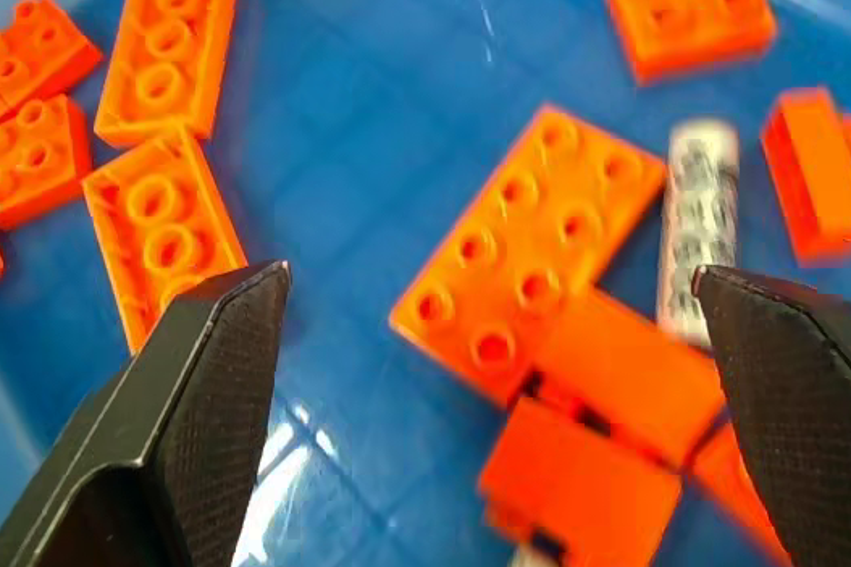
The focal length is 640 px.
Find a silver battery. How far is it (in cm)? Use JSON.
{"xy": [700, 217], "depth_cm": 12.9}
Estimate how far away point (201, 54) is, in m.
0.181
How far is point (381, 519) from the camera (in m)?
0.129
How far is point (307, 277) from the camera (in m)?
0.152
